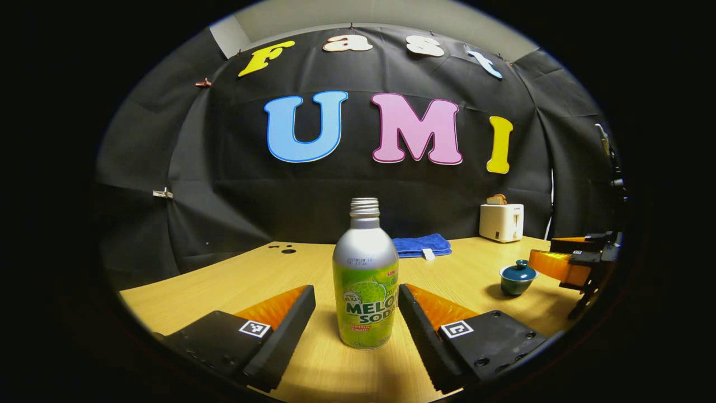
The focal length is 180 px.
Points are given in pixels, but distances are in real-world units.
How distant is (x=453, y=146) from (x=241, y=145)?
830 millimetres

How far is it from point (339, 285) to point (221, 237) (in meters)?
0.683

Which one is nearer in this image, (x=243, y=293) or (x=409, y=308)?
(x=409, y=308)

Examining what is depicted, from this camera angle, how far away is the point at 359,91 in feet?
1.791

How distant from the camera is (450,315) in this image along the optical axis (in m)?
0.080

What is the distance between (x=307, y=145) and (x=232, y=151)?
334 millimetres

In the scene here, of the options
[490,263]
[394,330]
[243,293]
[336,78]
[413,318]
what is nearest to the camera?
[413,318]

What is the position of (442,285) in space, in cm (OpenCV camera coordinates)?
(17.4, 18.9, 30.0)

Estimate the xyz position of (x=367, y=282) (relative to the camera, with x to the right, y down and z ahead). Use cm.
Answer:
(0.8, 7.0, 12.8)

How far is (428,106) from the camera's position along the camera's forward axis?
1.813 ft

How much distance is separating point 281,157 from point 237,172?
0.683 ft

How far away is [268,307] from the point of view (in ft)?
0.301

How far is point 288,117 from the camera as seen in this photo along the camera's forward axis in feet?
1.820

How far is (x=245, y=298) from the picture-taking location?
24.0 cm

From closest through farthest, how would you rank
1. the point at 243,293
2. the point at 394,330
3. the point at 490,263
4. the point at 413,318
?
the point at 413,318 → the point at 394,330 → the point at 243,293 → the point at 490,263

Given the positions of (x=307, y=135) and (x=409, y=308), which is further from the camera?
(x=307, y=135)

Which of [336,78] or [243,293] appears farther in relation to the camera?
[336,78]

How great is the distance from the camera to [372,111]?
1.846 ft

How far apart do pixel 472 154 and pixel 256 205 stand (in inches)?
35.72

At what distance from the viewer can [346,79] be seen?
53.4 centimetres

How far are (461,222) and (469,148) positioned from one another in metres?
0.359

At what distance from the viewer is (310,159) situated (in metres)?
0.595

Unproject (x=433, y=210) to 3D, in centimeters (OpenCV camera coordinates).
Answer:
(29.9, 2.9, 66.1)
